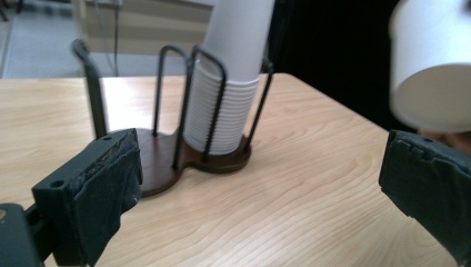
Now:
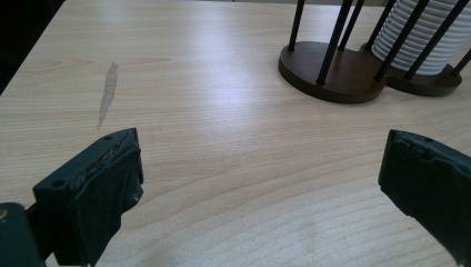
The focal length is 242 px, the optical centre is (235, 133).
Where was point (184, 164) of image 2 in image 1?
out of view
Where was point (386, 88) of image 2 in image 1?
[189, 171]
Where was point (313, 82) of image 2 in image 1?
hidden
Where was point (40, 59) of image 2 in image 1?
out of view
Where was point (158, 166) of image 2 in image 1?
out of view
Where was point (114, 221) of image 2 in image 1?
on the gripper
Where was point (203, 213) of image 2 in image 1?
out of view
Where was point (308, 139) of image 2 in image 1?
hidden
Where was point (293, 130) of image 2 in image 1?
hidden
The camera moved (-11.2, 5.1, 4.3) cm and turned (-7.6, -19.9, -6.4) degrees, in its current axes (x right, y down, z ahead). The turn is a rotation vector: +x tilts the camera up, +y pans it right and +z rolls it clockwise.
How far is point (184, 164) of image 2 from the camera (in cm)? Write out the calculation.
Same point in image 1: out of view, so can't triangulate
Depth ≈ 15.2 cm
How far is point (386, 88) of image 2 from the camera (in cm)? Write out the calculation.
Same point in image 1: (189, 171)
Lens distortion: small
With the camera's turn undone = (189, 171) rotated by (7.6, 19.9, 6.4) degrees = (272, 138)
Shift in x = 272 - 386 = -114 px
Pixels from centre = 272 - 235 = 37 px
Depth = (focal length × move right - pixels from centre × move ahead) / shift = (242 × (-11.2) - 37 × 4.3) / (-114) = (-2710.4 - 159.1) / (-114) = -2869.5 / (-114) = 25.2 cm
